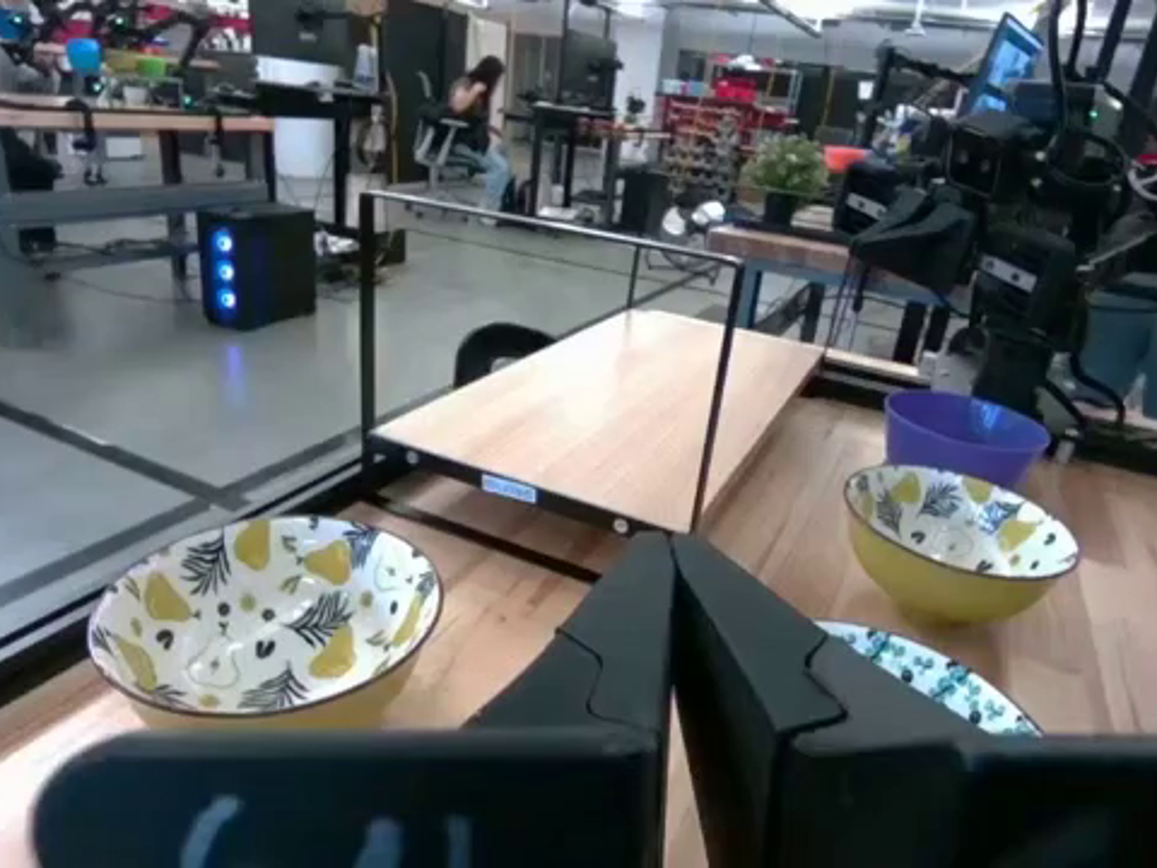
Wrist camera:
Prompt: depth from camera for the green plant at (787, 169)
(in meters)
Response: Roughly 1.896 m.

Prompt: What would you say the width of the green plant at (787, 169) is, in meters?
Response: Roughly 0.182 m.

